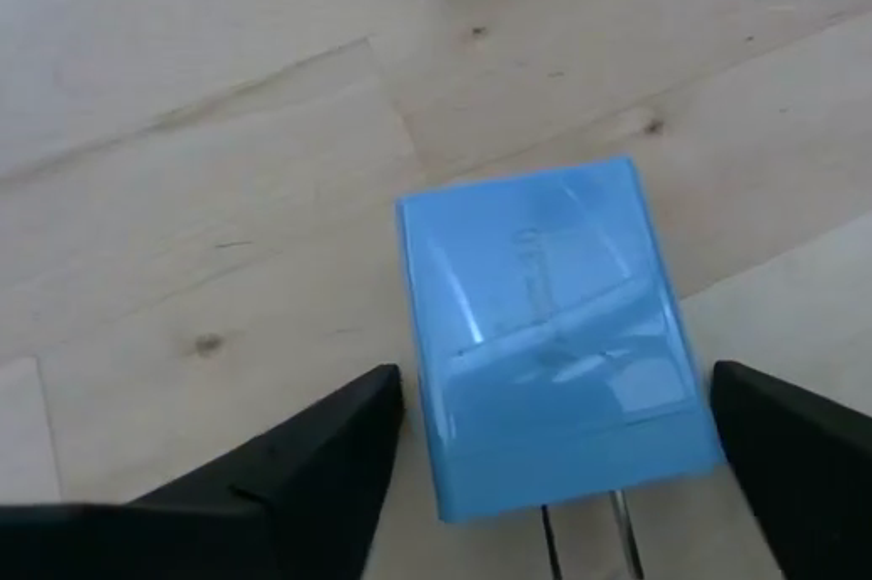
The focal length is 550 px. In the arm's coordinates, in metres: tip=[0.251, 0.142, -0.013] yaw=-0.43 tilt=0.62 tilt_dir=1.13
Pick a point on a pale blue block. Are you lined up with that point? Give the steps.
Pale blue block: at (547, 365)
Going straight down, the gripper lands at: (553, 381)
Offset right in the picture ≈ -0.003 m
Offset up in the picture ≈ 0.000 m
Picture right, in the arm's axes = (cos(yaw), sin(yaw)) = (cos(-0.43), sin(-0.43)) = (0.909, -0.417)
Picture up, in the arm's axes = (-sin(yaw), cos(yaw)) = (0.417, 0.909)
Move = offset right · picture right + offset up · picture up = -0.003 · (0.909, -0.417) + 0.000 · (0.417, 0.909) = (-0.003, 0.001) m
New position = tip + move = (0.251, 0.142) + (-0.003, 0.001) = (0.248, 0.143) m
Distance to move = √((-0.003)² + 0.001²) = 0.003 m
Lined up (within 0.02 m)? 0.003 < 0.02, so yes
